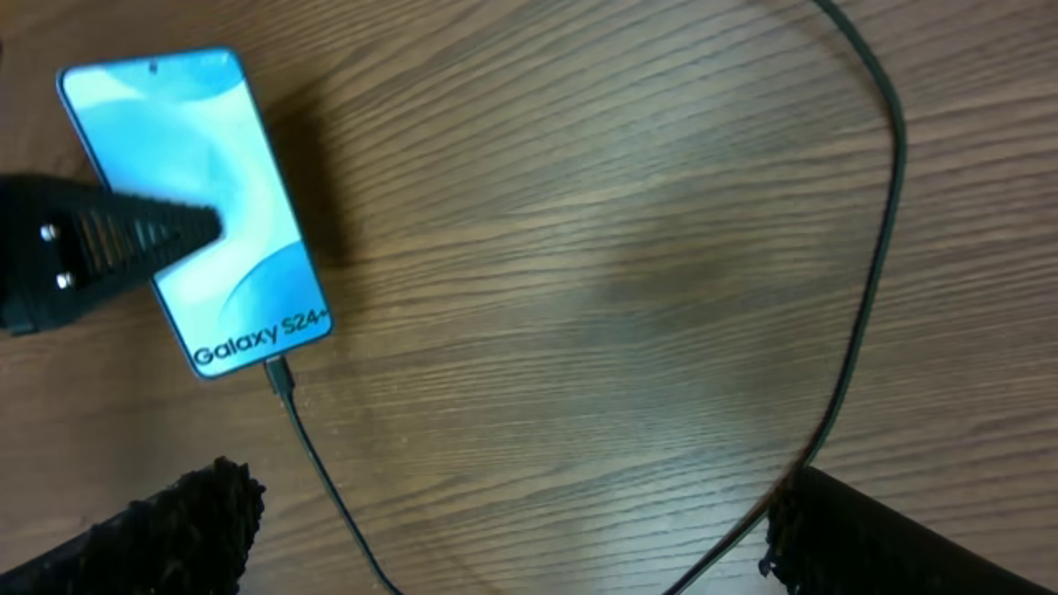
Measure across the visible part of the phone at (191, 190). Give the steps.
Actual span ≈ 15.3 cm
Edge pixels: (142, 58), (256, 361)
Span in the image = sqrt((256 - 142)^2 + (361 - 58)^2) = 324 px
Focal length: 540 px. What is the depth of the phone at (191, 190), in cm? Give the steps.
Distance from the camera = focal length * actual span / span in the image = 540 * 15.3 / 324 = 25.5 cm
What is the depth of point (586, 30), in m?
0.29
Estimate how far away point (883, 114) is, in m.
0.27
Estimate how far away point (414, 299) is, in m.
0.35
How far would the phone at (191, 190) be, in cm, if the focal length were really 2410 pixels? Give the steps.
Distance from the camera = focal length * actual span / span in the image = 2410 * 15.3 / 324 = 113.8 cm
